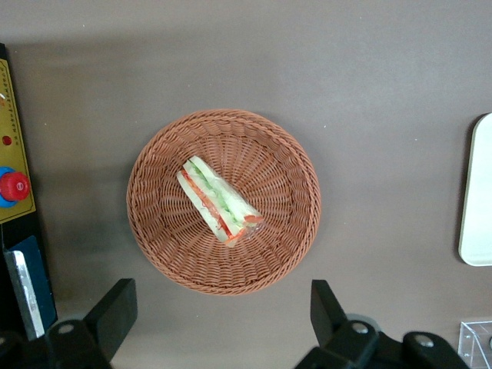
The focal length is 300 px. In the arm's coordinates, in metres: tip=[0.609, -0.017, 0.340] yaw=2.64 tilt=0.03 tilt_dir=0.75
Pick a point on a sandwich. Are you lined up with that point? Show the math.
Sandwich: at (219, 202)
Going straight down, the gripper lands at: (241, 180)
Error right in the image ≈ -0.027 m
Error up in the image ≈ -0.011 m
Image right, in the arm's axes = (cos(yaw), sin(yaw)) = (cos(2.64), sin(2.64)) = (-0.877, 0.481)
Image up, in the arm's axes = (-sin(yaw), cos(yaw)) = (-0.481, -0.877)
Move = error right × image right + error up × image up = -0.027 × (-0.877, 0.481) + (-0.011) × (-0.481, -0.877) = (0.029, -0.003) m
New position = tip + move = (0.609, -0.017) + (0.029, -0.003) = (0.638, -0.020) m
Length of the move = √(0.029² + (-0.003)²) = 0.029 m
Lined up (within 0.02 m)? 0.029 ≥ 0.02, so no
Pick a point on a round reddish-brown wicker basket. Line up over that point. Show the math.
Round reddish-brown wicker basket: at (154, 230)
Going straight down, the gripper lands at: (241, 180)
Error right in the image ≈ -0.142 m
Error up in the image ≈ -0.076 m
Image right, in the arm's axes = (cos(yaw), sin(yaw)) = (cos(2.64), sin(2.64)) = (-0.877, 0.481)
Image up, in the arm's axes = (-sin(yaw), cos(yaw)) = (-0.481, -0.877)
Move = error right × image right + error up × image up = -0.142 × (-0.877, 0.481) + (-0.076) × (-0.481, -0.877) = (0.161, -0.002) m
New position = tip + move = (0.609, -0.017) + (0.161, -0.002) = (0.770, -0.019) m
Length of the move = √(0.161² + (-0.002)²) = 0.161 m
Lined up before moving (within 0.02 m)? 0.161 ≥ 0.02, so no
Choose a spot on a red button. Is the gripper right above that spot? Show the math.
Red button: at (11, 185)
Going straight down, the gripper lands at: (241, 180)
Error right in the image ≈ -0.323 m
Error up in the image ≈ 0.009 m
Image right, in the arm's axes = (cos(yaw), sin(yaw)) = (cos(2.64), sin(2.64)) = (-0.877, 0.481)
Image up, in the arm's axes = (-sin(yaw), cos(yaw)) = (-0.481, -0.877)
Move = error right × image right + error up × image up = -0.323 × (-0.877, 0.481) + 0.009 × (-0.481, -0.877) = (0.279, -0.163) m
New position = tip + move = (0.609, -0.017) + (0.279, -0.163) = (0.888, -0.180) m
Length of the move = √(0.279² + (-0.163)²) = 0.323 m
Lined up (within 0.02 m)? 0.323 ≥ 0.02, so no
